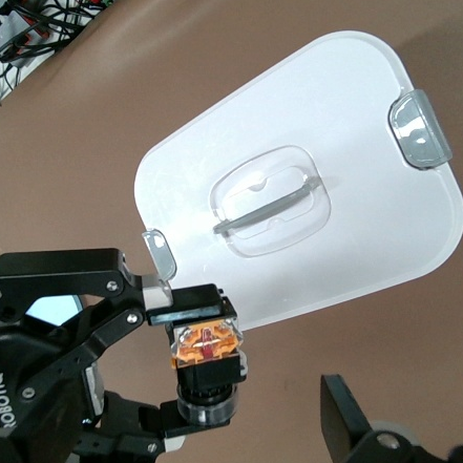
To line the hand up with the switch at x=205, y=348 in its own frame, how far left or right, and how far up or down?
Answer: 0.3 cm left, 2.3 cm down
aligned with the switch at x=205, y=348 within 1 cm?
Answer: no
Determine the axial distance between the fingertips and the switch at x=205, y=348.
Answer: around 9.3 cm
